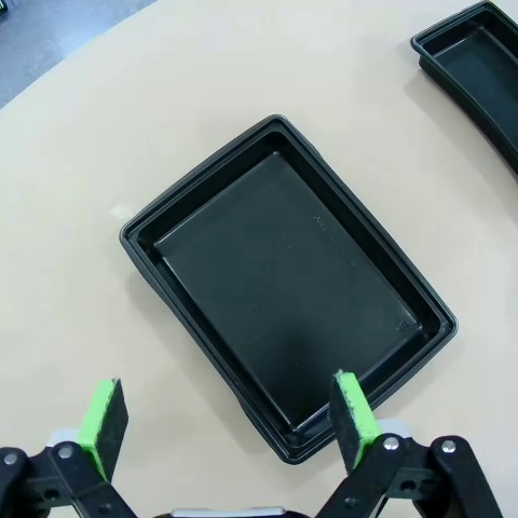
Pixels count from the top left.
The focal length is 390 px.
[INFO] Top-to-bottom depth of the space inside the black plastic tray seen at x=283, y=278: 1.2 inches
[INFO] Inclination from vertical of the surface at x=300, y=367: 89°
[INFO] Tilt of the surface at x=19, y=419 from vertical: 90°
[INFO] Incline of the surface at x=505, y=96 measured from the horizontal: 0°
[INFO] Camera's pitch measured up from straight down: 11°
